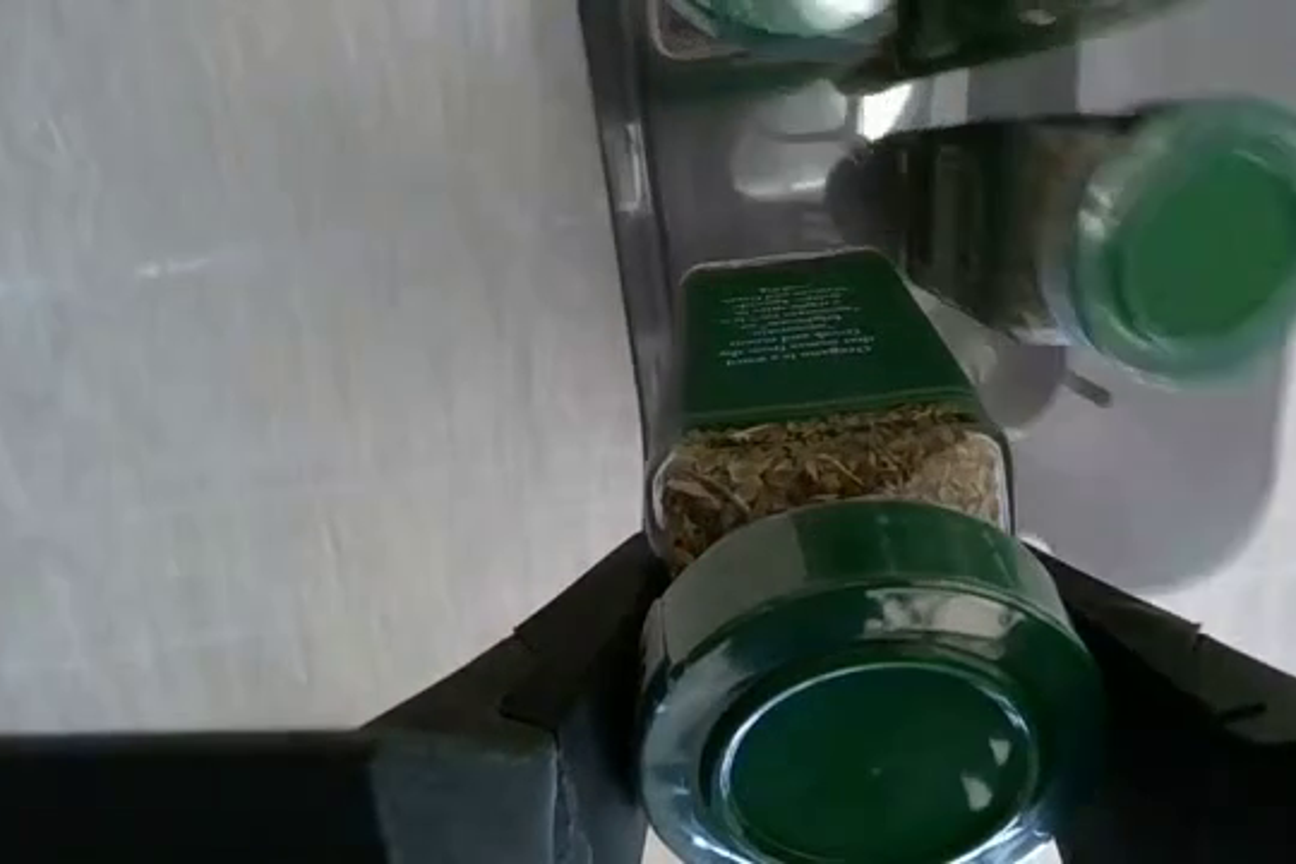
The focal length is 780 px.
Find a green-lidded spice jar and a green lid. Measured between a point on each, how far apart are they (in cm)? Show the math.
Green-lidded spice jar: at (874, 685), depth: about 6.9 cm
Green lid: at (1210, 214), depth: about 12.7 cm
Gap across the image: about 8.8 cm
Depth gap = 12.7 - 6.9 = 5.8 cm
Total distance = sqrt(gap across the image^2 + depth gap^2) = sqrt(8.8^2 + 5.8^2) = 10.5 cm
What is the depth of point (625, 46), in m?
0.209
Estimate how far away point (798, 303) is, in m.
0.121
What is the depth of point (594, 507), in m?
0.253
